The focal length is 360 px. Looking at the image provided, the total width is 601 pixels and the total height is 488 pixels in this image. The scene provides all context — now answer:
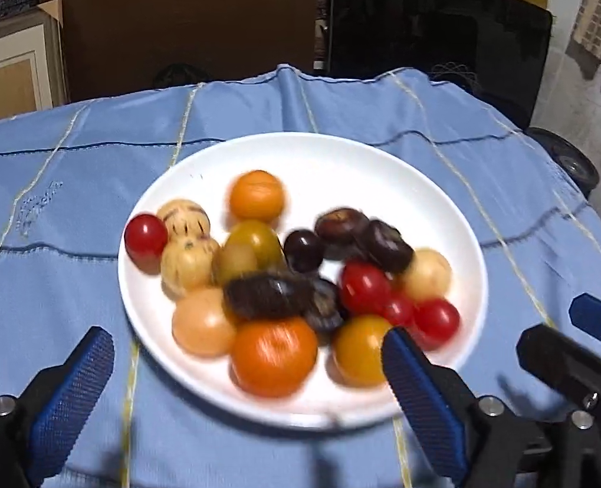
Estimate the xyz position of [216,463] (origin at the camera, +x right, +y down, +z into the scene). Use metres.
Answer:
(-0.041, 0.120, 0.167)

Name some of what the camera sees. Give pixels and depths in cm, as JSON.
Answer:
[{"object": "fruits", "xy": [276, 283], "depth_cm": 17.5}]

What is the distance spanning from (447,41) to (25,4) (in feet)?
4.826

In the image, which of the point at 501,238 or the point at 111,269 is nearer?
the point at 111,269

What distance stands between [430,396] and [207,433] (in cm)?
14.3

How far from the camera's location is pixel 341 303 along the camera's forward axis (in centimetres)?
21.2

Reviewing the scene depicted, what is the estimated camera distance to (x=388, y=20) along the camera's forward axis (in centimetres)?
98.4

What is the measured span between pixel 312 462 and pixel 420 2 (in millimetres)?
1247

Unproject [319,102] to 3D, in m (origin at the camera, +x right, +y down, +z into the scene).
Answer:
(0.028, -0.181, 0.441)

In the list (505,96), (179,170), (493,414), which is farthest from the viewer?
(505,96)

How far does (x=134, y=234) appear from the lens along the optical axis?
210mm

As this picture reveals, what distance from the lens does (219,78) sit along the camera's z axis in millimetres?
1088

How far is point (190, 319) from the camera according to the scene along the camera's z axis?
0.618 feet

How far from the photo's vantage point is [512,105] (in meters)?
1.262

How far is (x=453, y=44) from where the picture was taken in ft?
3.487

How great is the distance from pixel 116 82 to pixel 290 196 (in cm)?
102.1

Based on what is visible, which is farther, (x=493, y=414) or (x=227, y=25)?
(x=227, y=25)

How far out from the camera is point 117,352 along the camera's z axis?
20.2 centimetres
